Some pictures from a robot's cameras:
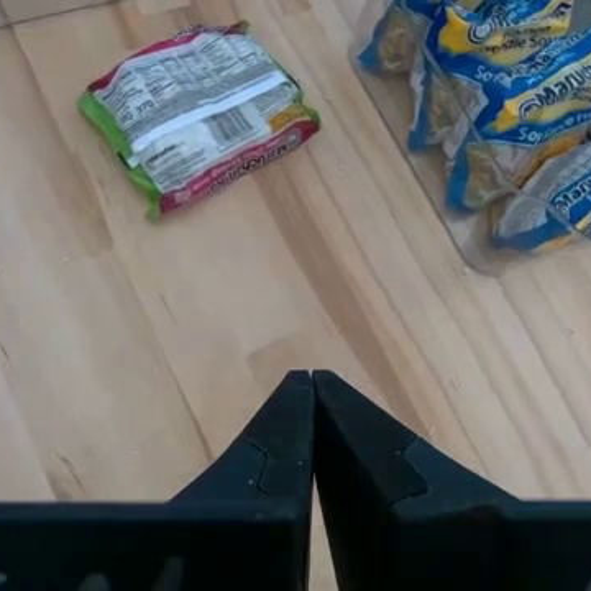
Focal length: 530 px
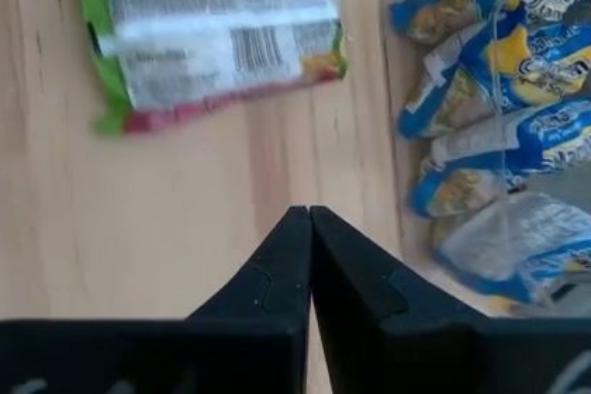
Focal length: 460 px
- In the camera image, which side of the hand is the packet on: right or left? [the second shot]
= right
